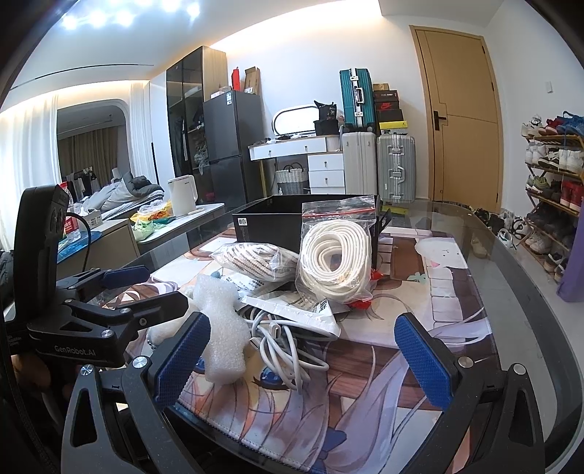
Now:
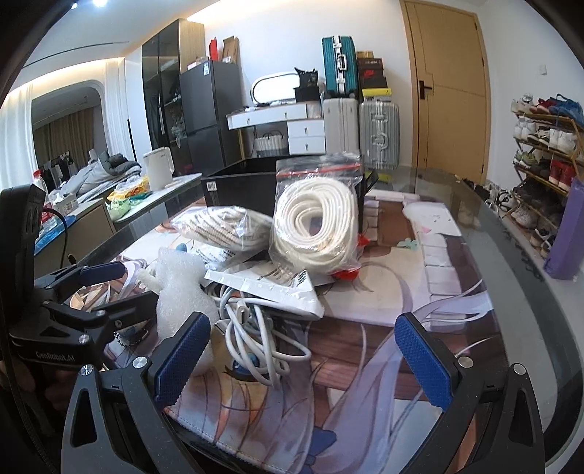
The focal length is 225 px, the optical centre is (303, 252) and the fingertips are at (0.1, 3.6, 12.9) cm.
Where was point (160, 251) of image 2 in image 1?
[198, 277]
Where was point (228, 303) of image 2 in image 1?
[260, 324]
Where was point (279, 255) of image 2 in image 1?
[303, 286]
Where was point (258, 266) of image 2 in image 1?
[286, 295]
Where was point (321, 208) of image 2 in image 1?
[340, 246]
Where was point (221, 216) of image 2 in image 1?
[256, 251]
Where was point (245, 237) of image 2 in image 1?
[276, 270]
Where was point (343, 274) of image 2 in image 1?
[357, 304]
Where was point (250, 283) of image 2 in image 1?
[281, 307]
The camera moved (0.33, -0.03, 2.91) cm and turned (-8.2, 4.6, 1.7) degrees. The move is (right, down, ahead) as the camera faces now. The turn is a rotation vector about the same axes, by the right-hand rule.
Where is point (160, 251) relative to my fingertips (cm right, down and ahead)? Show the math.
In image 1: (198, 277)
Lens distortion: too large to triangulate
Estimated depth ≈ 15.0 cm
Right of the camera ≈ -11.2 cm
Down from the camera ≈ -0.1 cm
Offset = (right, down, depth) − fingertips = (-11.2, -0.1, 15.0) − (0.1, 3.6, 12.9) = (-11.3, -3.7, 2.1) cm
Between the fingers? no
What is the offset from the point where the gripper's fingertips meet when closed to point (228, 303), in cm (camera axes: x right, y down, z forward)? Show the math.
In image 1: (260, 324)
Lens distortion: too large to triangulate
Estimated depth ≈ 13.2 cm
Right of the camera ≈ -4.7 cm
Down from the camera ≈ 3.1 cm
Offset = (right, down, depth) − fingertips = (-4.7, 3.1, 13.2) − (0.1, 3.6, 12.9) = (-4.8, -0.5, 0.3) cm
Between the fingers? maybe
